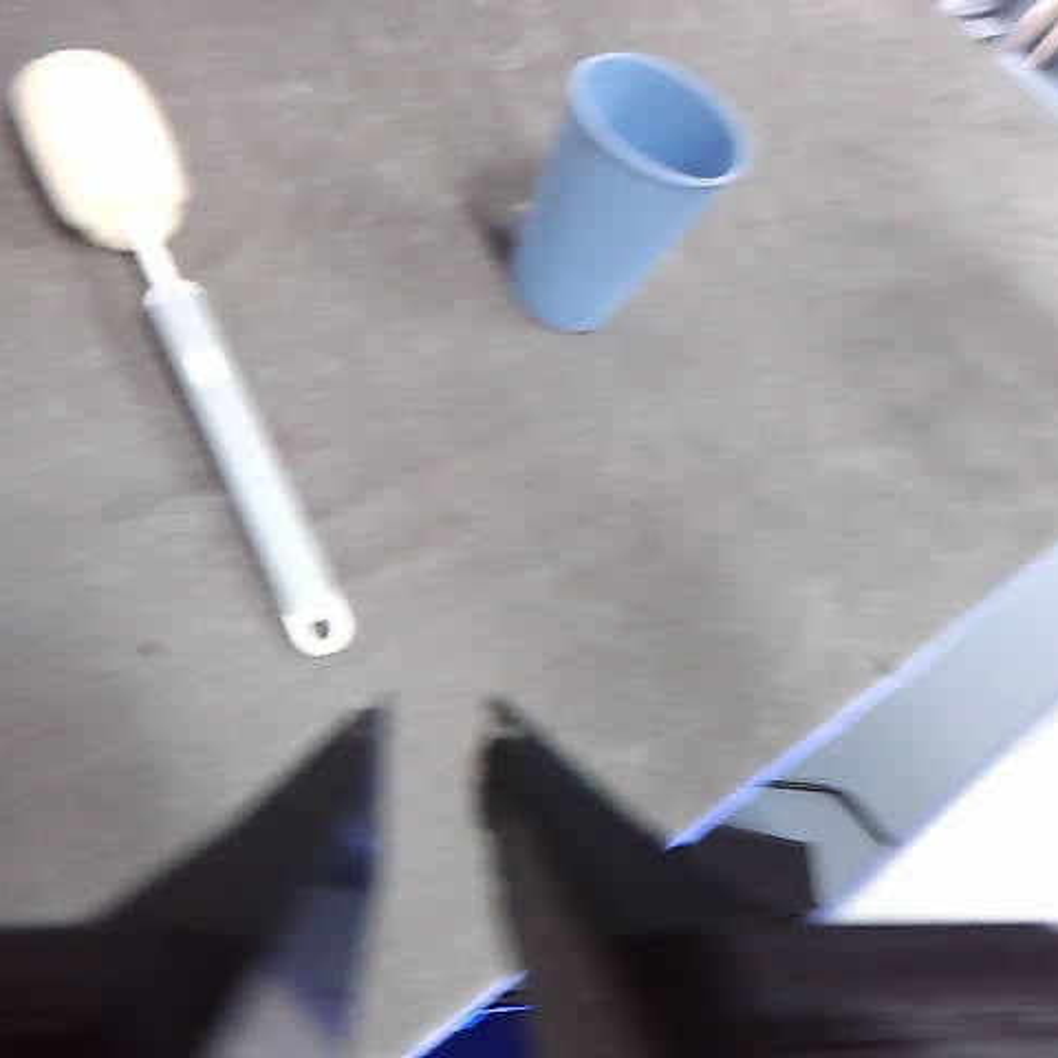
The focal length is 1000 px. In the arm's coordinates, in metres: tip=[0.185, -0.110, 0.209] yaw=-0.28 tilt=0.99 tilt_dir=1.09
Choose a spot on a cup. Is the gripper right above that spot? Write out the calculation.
Cup: pixel (602, 214)
Spot straight below the gripper: (230, 1002)
Offset right in the image ≈ 0.114 m
Offset up in the image ≈ 0.304 m
Image right, in the arm's axes = (cos(yaw), sin(yaw)) = (cos(-0.28), sin(-0.28)) = (0.961, -0.276)
Image up, in the arm's axes = (-sin(yaw), cos(yaw)) = (0.276, 0.961)
Move = offset right × image right + offset up × image up = 0.114 × (0.961, -0.276) + 0.304 × (0.276, 0.961) = (0.193, 0.261) m
New position = tip + move = (0.185, -0.110) + (0.193, 0.261) = (0.378, 0.151) m
Length of the move = √(0.193² + 0.261²) = 0.325 m
Lined up (within 0.02 m)? 0.325 ≥ 0.02, so no
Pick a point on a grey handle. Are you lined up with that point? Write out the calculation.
Grey handle: pixel (314, 611)
Spot straight below the gripper: (230, 1002)
Offset right in the image ≈ 0.014 m
Offset up in the image ≈ 0.128 m
Image right, in the arm's axes = (cos(yaw), sin(yaw)) = (cos(-0.28), sin(-0.28)) = (0.961, -0.276)
Image up, in the arm's axes = (-sin(yaw), cos(yaw)) = (0.276, 0.961)
Move = offset right × image right + offset up × image up = 0.014 × (0.961, -0.276) + 0.128 × (0.276, 0.961) = (0.049, 0.119) m
New position = tip + move = (0.185, -0.110) + (0.049, 0.119) = (0.234, 0.009) m
Length of the move = √(0.049² + 0.119²) = 0.129 m
Lined up (within 0.02 m)? 0.129 ≥ 0.02, so no
